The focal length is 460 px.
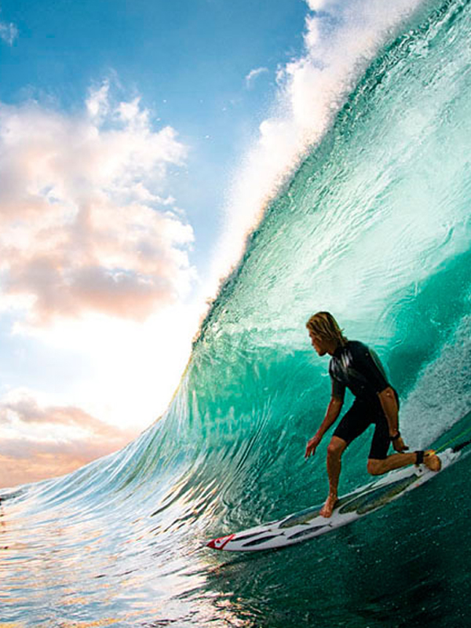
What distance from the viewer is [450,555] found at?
212 cm

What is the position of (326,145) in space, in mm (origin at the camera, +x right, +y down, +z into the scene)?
(1410, -2619, 7168)

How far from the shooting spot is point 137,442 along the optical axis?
35.8 ft

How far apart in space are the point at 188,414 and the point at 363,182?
5.24 meters

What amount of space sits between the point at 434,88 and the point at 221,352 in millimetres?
5297

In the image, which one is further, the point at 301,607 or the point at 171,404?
the point at 171,404

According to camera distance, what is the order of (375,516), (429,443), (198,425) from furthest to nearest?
(198,425), (429,443), (375,516)

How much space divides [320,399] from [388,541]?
3.45 metres

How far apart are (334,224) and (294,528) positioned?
474cm

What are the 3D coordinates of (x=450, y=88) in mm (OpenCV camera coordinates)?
(2830, -2975, 6074)

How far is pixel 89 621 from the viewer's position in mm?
2596

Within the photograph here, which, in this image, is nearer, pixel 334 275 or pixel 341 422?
pixel 341 422

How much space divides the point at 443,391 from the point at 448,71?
431cm

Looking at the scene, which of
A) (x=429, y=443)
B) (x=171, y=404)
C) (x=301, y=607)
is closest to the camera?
(x=301, y=607)

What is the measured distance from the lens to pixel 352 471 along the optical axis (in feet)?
14.0

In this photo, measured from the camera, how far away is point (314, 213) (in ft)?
24.1

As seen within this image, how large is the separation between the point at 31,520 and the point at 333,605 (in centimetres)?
812

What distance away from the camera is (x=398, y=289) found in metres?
6.12

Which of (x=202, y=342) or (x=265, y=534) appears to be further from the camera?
(x=202, y=342)

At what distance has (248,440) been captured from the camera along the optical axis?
21.1 feet

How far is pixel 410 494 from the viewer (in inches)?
120

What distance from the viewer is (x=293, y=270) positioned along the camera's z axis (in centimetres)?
731

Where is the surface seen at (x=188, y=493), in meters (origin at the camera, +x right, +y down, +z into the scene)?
(-0.64, 2.46, 6.32)
